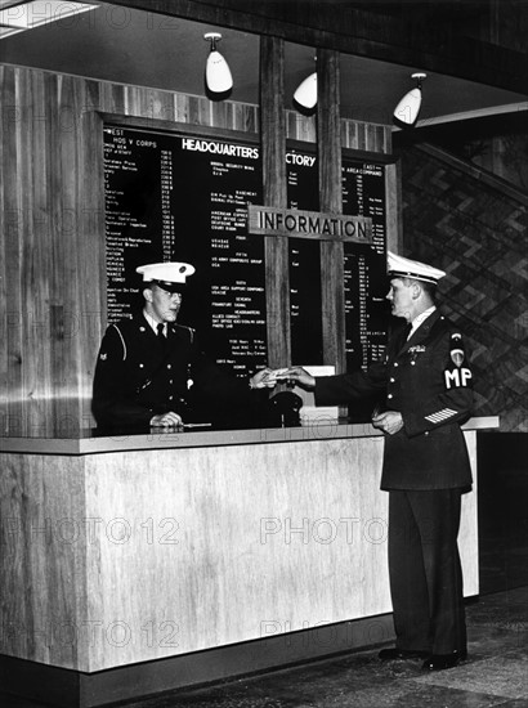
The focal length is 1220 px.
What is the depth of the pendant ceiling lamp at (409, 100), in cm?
677.0
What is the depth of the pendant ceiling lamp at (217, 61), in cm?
584.4
